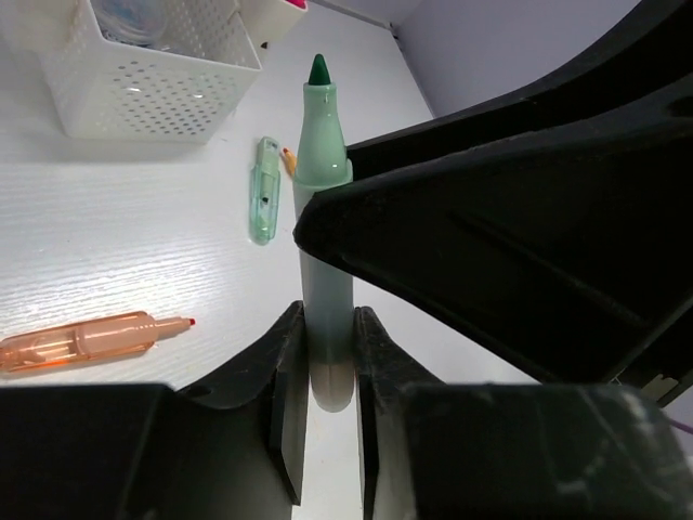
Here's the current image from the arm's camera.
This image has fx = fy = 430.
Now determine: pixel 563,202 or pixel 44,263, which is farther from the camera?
pixel 44,263
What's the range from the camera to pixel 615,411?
0.034 metres
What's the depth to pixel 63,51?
0.277 metres
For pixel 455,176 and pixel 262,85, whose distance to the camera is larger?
pixel 262,85
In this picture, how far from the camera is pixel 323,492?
0.338 metres
